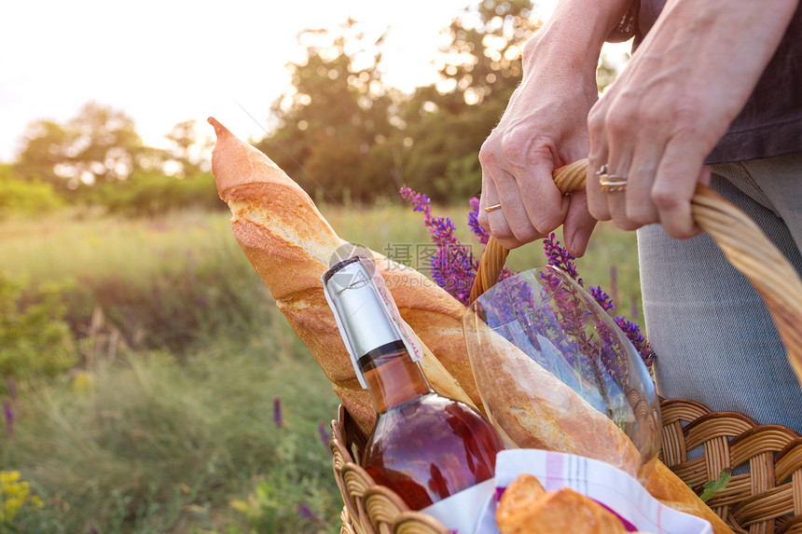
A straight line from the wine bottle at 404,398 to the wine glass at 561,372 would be 11.5 centimetres long.
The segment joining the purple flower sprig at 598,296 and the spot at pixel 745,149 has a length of 17.5 centimetres.
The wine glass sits 45.4 centimetres from the camera.
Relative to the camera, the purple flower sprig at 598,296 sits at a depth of 56.5 centimetres.
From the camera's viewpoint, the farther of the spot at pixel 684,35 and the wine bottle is the wine bottle.
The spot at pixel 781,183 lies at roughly 43.6 centimetres from the camera.
